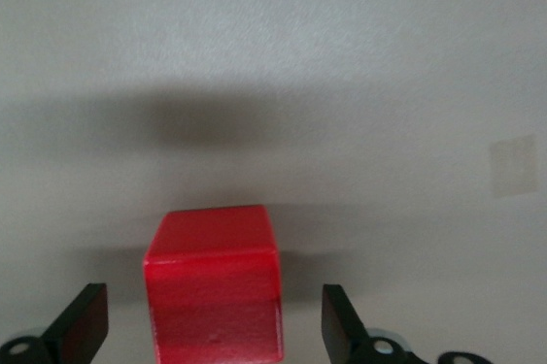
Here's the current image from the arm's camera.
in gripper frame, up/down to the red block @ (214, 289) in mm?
12 mm up
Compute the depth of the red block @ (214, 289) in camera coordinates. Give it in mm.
142 mm
